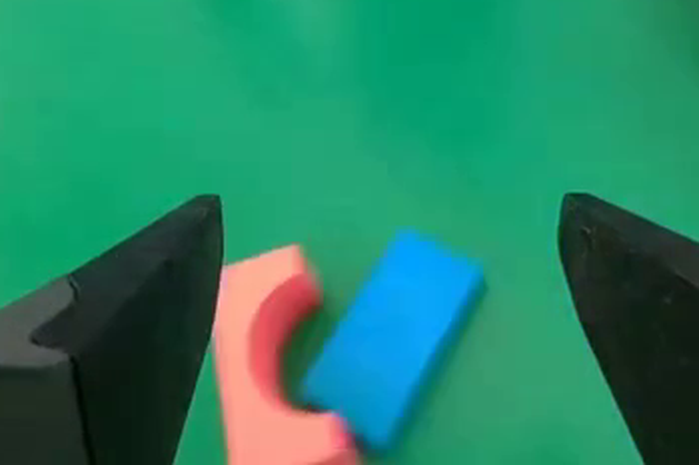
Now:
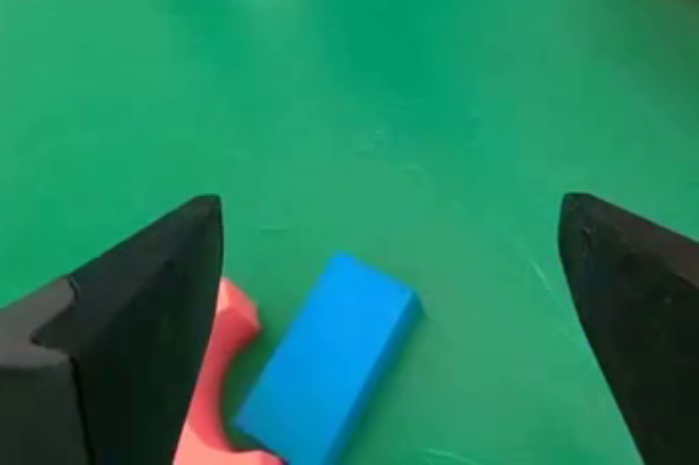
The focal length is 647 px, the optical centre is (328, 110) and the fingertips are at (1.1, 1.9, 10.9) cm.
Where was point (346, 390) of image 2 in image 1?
[413, 359]
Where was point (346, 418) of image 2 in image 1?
[413, 386]
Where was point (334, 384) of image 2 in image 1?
[400, 354]
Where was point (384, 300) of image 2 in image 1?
[449, 276]
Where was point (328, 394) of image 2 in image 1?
[394, 363]
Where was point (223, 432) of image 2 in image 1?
[288, 397]
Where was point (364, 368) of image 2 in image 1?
[432, 339]
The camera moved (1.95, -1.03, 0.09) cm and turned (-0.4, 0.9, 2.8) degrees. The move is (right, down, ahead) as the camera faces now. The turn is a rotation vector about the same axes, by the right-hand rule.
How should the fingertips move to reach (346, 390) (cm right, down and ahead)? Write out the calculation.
In image 1: (413, 359)
Lens distortion: small
Without the rotation = (413, 359) rotated by (0.4, -0.9, -2.8) degrees = (414, 349)
Shift in x = 414 - 346 = 68 px
Pixels from centre = 414 - 328 = 86 px
Depth = (focal length · move right - pixels from centre · move ahead) / shift = (647 · 1.95 - 86 · 0.09) / 68 = (1261.65 - 7.74) / 68 = 1253.91 / 68 = 18.4 cm
Right of the camera = (x - centre x) · depth / focal length = (346 - 328) · 18.4 / 647 = 0.5 cm
Down from the camera = (y - centre y) · depth / focal length = (390 - 110) · 18.4 / 647 = 8.0 cm
From the fingertips = (right, down, depth) - fingertips = (0.5, 8.0, 18.4) - (1.1, 1.9, 10.9) = (-0.6, 6.1, 7.5) cm
Between the fingers? no
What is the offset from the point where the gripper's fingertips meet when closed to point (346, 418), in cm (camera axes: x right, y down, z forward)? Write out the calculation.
In image 1: (413, 386)
Lens distortion: small
Without the rotation = (413, 386) rotated by (0.4, -0.9, -2.8) degrees = (416, 376)
Shift in x = 416 - 346 = 70 px
Pixels from centre = 416 - 328 = 88 px
Depth = (focal length · move right - pixels from centre · move ahead) / shift = (647 · 1.95 - 88 · 0.09) / 70 = (1261.65 - 7.92) / 70 = 1253.73 / 70 = 17.9 cm
Right of the camera = (x - centre x) · depth / focal length = (346 - 328) · 17.9 / 647 = 0.5 cm
Down from the camera = (y - centre y) · depth / focal length = (418 - 110) · 17.9 / 647 = 8.5 cm
From the fingertips = (right, down, depth) - fingertips = (0.5, 8.5, 17.9) - (1.1, 1.9, 10.9) = (-0.6, 6.6, 7.0) cm
Between the fingers? no
